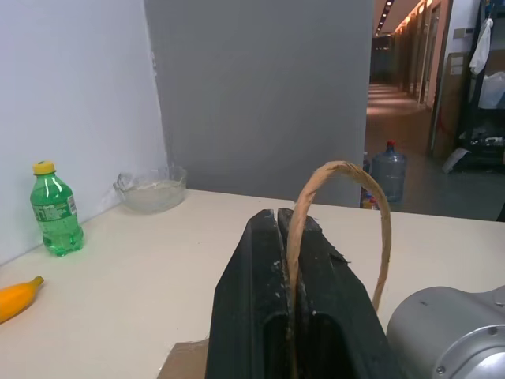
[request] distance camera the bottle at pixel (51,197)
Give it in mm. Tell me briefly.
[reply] 492 millimeters, roughly.
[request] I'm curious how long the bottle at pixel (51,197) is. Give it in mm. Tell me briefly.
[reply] Roughly 163 millimeters.
